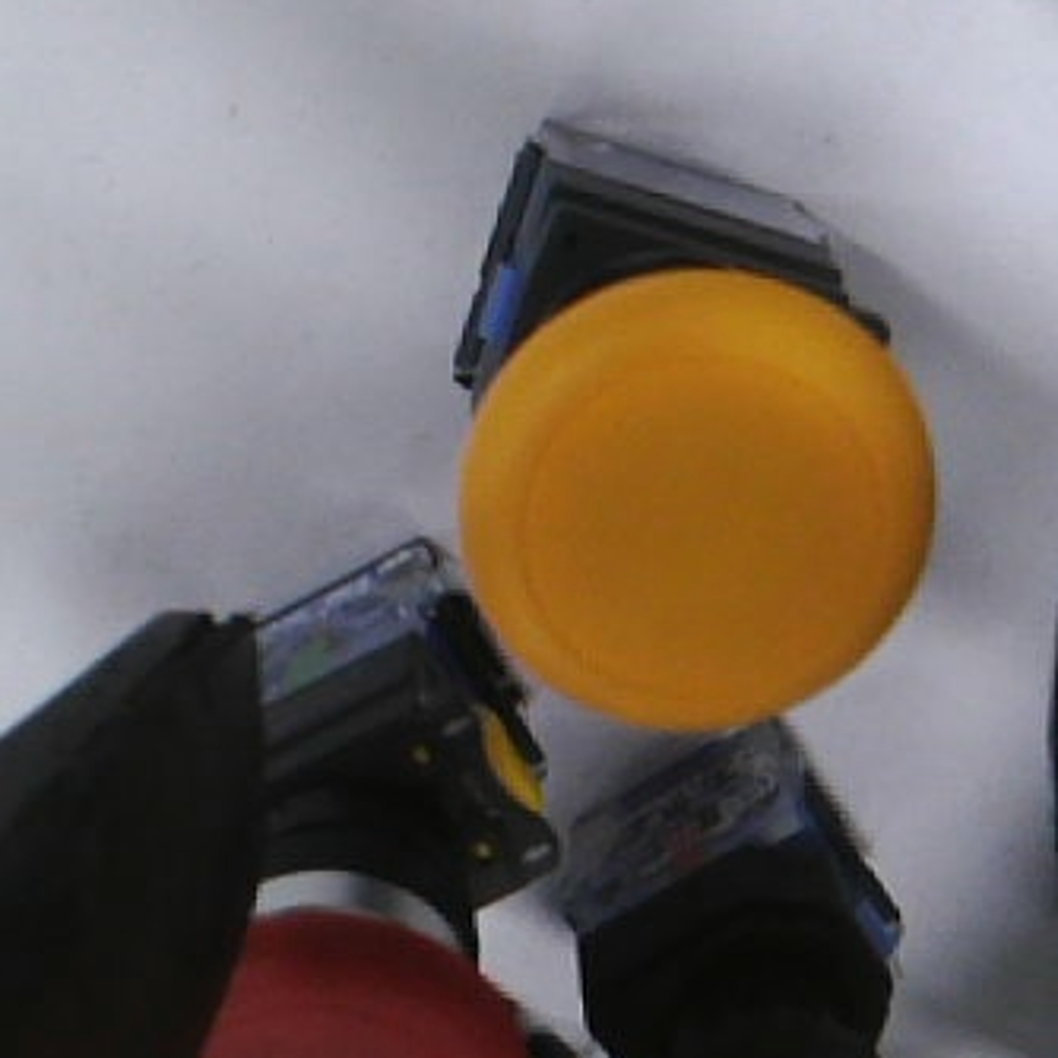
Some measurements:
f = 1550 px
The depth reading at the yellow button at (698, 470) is 5 inches.
